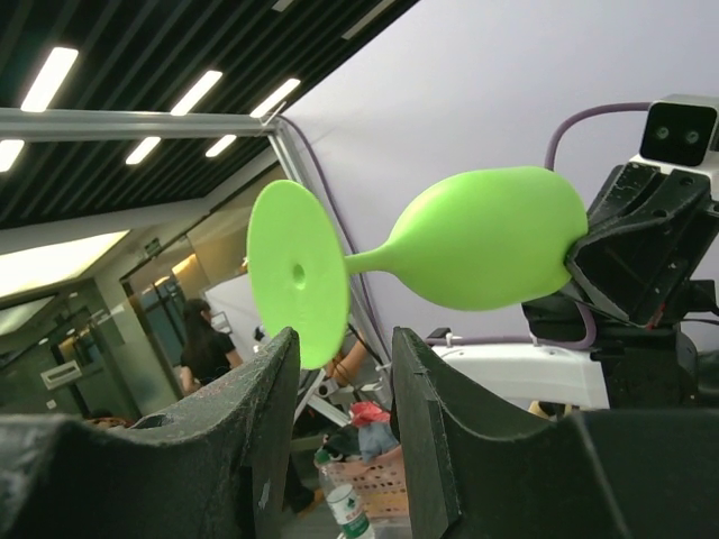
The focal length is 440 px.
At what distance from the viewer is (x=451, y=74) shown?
28.46 inches

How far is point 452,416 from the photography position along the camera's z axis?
0.07 meters

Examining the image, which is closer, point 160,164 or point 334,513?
point 334,513

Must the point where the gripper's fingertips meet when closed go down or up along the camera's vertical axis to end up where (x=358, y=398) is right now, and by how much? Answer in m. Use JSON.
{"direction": "down", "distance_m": 0.270}

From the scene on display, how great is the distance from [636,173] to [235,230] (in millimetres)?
4515

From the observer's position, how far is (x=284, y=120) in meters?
0.92

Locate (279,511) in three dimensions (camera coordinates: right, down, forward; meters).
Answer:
(-0.019, 0.057, 0.104)

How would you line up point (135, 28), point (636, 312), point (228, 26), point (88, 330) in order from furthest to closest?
1. point (88, 330)
2. point (228, 26)
3. point (135, 28)
4. point (636, 312)

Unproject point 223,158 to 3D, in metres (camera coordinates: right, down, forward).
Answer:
(-1.267, -1.062, 4.080)

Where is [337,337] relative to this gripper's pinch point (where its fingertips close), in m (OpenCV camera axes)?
(-0.004, 0.002, 0.005)

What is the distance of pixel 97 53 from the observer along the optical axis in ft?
6.89

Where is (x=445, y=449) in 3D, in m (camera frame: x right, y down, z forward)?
(0.013, 0.027, 0.068)

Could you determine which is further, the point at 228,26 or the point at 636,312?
the point at 228,26

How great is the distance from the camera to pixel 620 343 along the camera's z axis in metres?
0.36

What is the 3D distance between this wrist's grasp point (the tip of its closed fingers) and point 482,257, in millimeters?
87

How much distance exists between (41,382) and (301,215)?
583.9 cm

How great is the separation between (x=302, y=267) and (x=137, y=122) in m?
0.62

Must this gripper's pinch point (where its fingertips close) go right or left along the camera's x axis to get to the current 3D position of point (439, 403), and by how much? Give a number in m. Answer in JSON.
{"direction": "right", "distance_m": 0.019}

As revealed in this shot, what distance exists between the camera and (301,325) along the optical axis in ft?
0.56

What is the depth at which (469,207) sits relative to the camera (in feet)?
0.67

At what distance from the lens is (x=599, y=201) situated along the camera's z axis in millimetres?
291

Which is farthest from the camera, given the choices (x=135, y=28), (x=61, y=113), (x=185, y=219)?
(x=185, y=219)

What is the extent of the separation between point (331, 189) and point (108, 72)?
2046mm

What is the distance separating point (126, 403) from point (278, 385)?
5.49m

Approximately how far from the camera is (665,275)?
266mm

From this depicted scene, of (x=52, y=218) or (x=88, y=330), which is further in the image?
(x=88, y=330)

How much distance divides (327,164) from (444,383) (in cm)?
84.5
